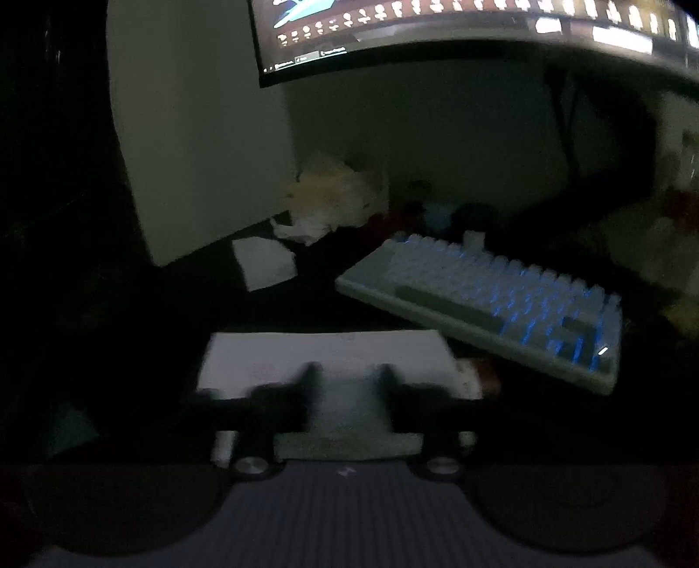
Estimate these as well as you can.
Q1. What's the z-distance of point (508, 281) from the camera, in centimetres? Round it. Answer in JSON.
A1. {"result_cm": 32}

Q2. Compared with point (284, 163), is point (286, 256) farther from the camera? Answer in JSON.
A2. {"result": false}

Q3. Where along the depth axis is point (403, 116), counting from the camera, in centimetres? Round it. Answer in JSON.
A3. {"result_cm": 52}

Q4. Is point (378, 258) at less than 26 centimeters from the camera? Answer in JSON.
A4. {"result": false}

